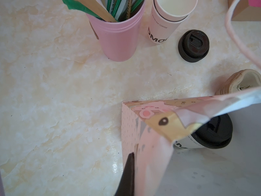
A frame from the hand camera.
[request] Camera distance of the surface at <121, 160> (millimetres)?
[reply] 316 mm
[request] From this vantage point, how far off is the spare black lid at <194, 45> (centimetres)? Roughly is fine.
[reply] 31 cm
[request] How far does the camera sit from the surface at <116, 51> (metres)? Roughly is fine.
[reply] 0.26 m
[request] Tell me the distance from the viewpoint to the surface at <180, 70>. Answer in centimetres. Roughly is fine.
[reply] 33 cm
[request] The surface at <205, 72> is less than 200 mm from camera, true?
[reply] no
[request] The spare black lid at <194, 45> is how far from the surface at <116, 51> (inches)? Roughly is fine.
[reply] 9 in
